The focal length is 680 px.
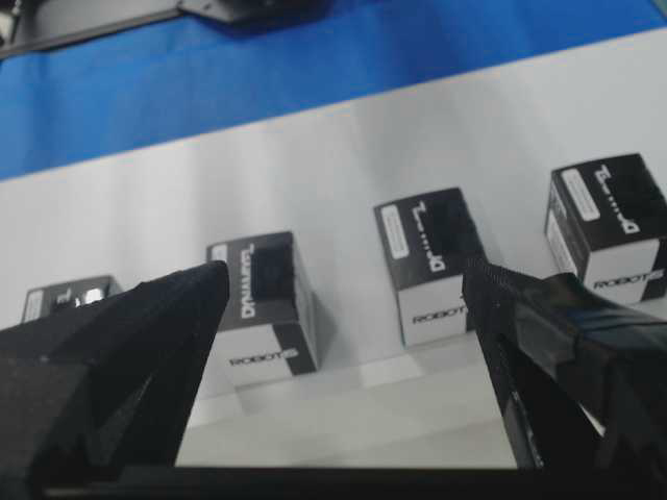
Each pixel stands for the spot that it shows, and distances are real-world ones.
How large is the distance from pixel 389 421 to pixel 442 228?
12.2cm

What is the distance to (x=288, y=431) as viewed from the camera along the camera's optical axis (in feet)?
1.245

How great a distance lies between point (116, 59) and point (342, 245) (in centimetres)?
44.1

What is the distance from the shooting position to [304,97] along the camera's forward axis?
639 mm

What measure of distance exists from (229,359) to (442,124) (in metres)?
0.230

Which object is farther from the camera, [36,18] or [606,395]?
[36,18]

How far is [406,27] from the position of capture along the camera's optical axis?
683mm

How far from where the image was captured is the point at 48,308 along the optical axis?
351mm

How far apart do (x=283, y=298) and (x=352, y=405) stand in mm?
79

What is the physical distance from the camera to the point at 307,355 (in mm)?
349

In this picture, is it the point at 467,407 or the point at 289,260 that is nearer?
the point at 289,260

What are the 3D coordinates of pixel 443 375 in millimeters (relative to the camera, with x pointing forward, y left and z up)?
(357, -60, -61)

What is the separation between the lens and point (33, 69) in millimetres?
742

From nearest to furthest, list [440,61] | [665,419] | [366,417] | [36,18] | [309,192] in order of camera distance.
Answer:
[665,419] < [366,417] < [309,192] < [440,61] < [36,18]

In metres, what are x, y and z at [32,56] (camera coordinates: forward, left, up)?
(0.758, 0.332, 0.227)

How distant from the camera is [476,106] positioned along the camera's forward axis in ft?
1.551

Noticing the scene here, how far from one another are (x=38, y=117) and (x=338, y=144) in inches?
14.76

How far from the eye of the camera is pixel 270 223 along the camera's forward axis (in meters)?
0.438

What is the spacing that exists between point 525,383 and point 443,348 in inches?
9.01

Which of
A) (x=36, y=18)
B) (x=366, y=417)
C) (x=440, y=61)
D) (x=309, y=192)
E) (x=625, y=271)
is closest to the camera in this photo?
(x=625, y=271)

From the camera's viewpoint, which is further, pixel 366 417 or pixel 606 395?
pixel 366 417

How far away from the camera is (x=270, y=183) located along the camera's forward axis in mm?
459

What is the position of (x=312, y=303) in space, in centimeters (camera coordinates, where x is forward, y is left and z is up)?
(38.7, 1.0, -2.5)
